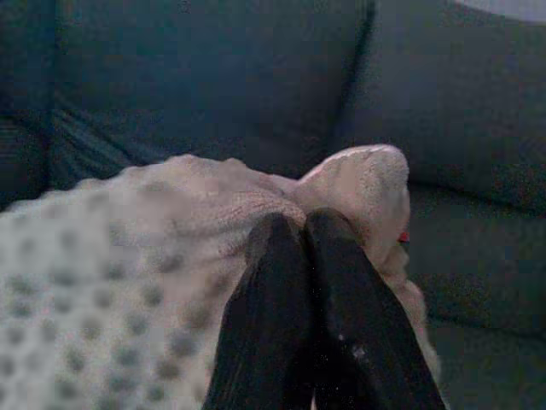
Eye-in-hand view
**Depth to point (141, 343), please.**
0.107 m.

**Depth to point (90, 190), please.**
0.119 m.

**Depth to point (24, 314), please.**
0.116 m.

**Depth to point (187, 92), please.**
0.532 m.

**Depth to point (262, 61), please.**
0.530 m.

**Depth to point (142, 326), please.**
0.107 m.

